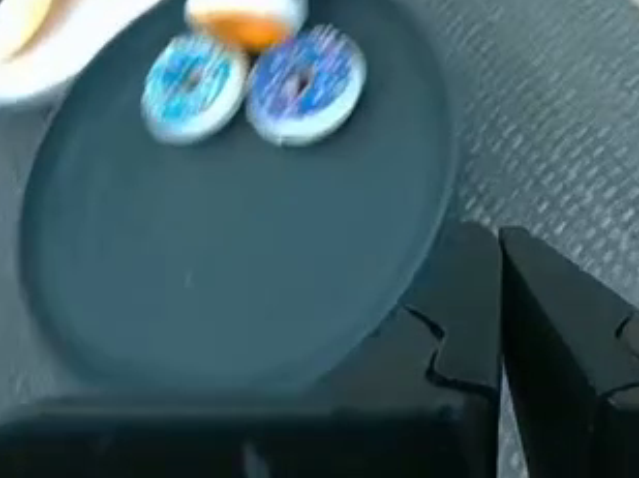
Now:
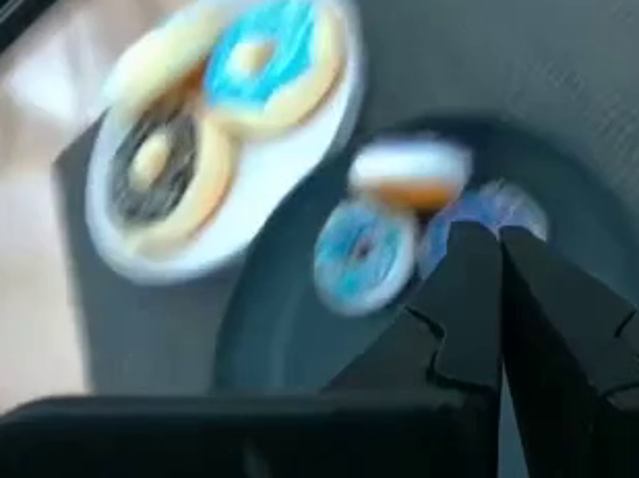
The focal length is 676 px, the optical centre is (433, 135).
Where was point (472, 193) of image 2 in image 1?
[303, 34]
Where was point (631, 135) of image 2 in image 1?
[455, 2]
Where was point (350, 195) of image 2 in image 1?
[186, 28]
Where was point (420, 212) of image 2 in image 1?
[251, 47]
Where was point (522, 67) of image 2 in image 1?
out of view
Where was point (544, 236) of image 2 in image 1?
[363, 78]
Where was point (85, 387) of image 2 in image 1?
out of view
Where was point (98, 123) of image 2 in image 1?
out of view
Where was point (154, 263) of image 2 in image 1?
out of view
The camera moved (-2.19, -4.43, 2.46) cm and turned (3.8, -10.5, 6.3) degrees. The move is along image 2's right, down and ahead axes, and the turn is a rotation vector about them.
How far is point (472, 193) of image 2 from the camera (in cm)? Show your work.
In image 1: (303, 34)
Lens distortion: small
With the camera's turn undone = (303, 34) rotated by (-3.8, 10.5, -6.3) degrees = (421, 89)
Disparity in y = 89 - 193 = -104 px
Pixels from centre = 89 - 135 = -46 px
Depth = (focal length * move down - pixels from centre * move ahead) / disparity = (676 * (-4.43) - (-46) * 2.46) / (-104) = (-2994.68 - (-113.16)) / (-104) = -2881.52 / (-104) = 27.7 cm
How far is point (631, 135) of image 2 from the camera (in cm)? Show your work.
In image 1: (455, 2)
Lens distortion: small
With the camera's turn undone = (455, 2) rotated by (-3.8, 10.5, -6.3) degrees = (567, 37)
Disparity in y = 37 - 135 = -98 px
Pixels from centre = 37 - 135 = -98 px
Depth = (focal length * move down - pixels from centre * move ahead) / disparity = (676 * (-4.43) - (-98) * 2.46) / (-98) = (-2994.68 - (-241.08)) / (-98) = -2753.6 / (-98) = 28.1 cm
